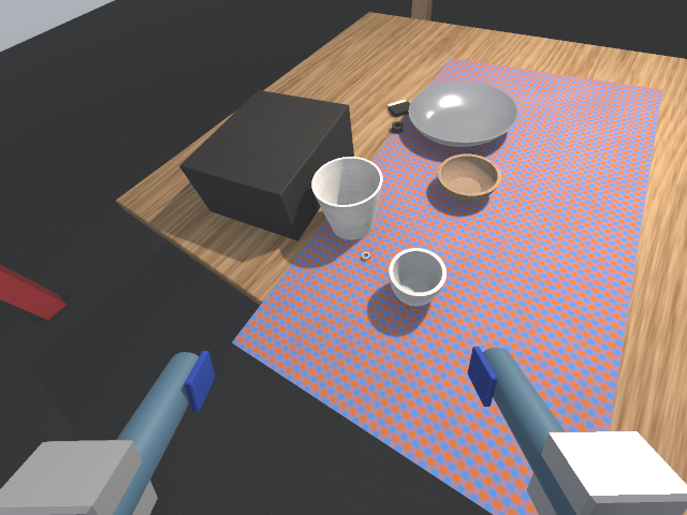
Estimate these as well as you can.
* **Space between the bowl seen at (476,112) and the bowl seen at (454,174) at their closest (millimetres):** 21
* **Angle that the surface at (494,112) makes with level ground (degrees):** 35
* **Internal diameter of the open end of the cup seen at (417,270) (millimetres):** 51
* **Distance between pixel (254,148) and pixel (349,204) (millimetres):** 146
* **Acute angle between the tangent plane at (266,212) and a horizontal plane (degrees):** 90
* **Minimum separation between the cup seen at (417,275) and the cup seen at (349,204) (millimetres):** 65
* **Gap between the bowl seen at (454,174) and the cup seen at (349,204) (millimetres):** 91
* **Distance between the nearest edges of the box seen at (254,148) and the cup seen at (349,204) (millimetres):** 15
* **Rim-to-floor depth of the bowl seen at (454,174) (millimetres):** 26
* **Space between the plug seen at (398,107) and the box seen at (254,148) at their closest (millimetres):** 121
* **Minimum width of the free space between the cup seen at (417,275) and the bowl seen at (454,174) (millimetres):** 111
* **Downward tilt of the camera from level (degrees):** 56
